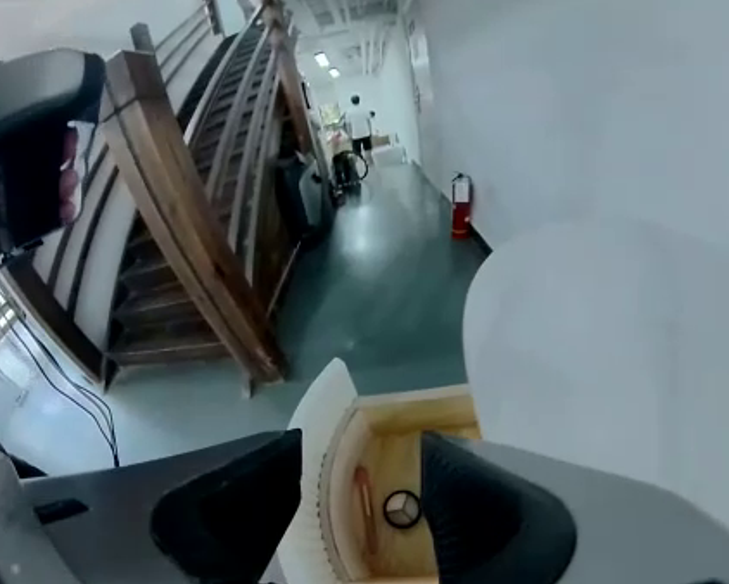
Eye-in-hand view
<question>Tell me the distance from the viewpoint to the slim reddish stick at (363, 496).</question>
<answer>Approximately 0.296 meters.</answer>
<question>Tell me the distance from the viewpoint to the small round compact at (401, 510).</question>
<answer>Approximately 0.269 meters.</answer>
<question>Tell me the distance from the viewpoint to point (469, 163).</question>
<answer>Approximately 1.652 meters.</answer>
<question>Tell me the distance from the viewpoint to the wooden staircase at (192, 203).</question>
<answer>Approximately 0.685 meters.</answer>
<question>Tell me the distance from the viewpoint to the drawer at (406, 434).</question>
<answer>Approximately 0.361 meters.</answer>
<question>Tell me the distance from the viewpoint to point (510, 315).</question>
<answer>Approximately 0.214 meters.</answer>
